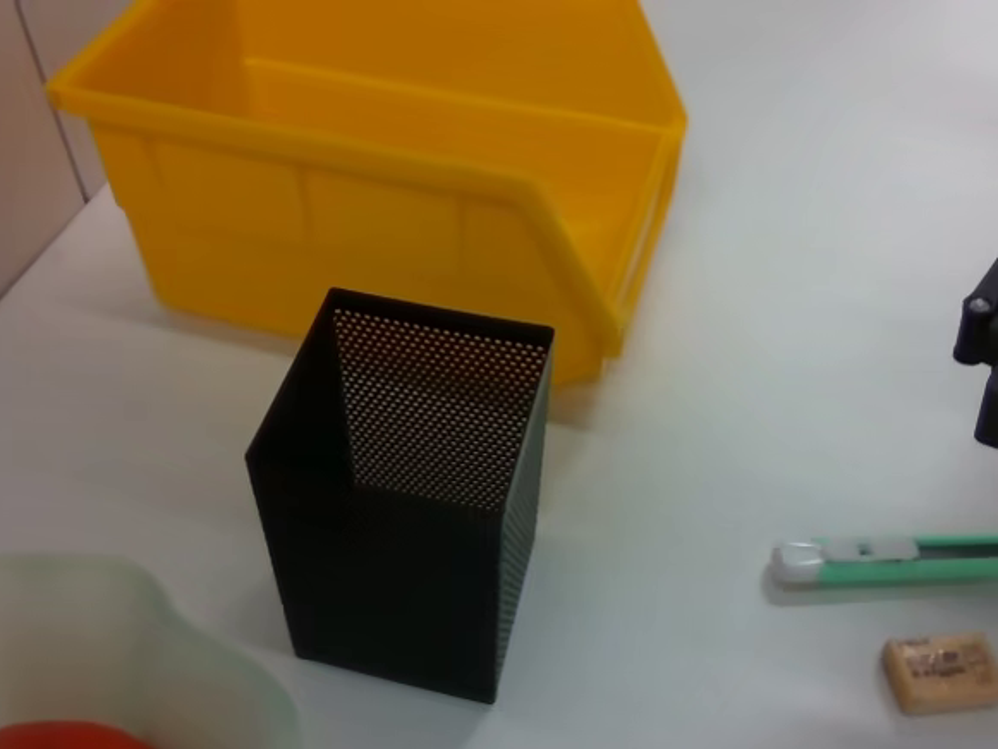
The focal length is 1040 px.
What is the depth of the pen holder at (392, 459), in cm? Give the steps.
Real span ≈ 12.3 cm
Opposite edges: (359, 670), (425, 306)
Span in the image = √((425 − 359)² + (670 − 306)²) = 370 px
Depth = focal length × real span ÷ span in the image = 1040 × 12.3 ÷ 370 = 34.6 cm
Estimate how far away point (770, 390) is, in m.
0.436
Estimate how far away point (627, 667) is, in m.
0.354
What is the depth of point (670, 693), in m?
0.347
